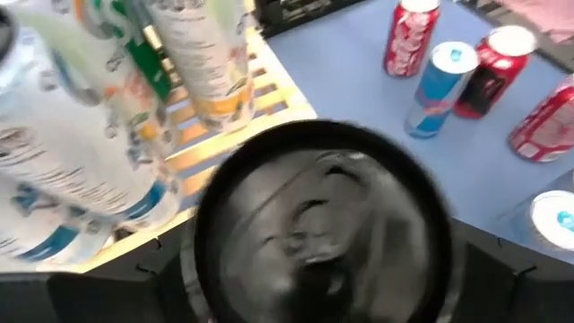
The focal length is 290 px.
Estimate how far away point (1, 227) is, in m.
0.158
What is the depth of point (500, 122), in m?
0.465
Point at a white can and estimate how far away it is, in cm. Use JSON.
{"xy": [70, 152], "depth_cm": 13.4}
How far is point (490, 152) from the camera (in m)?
0.439
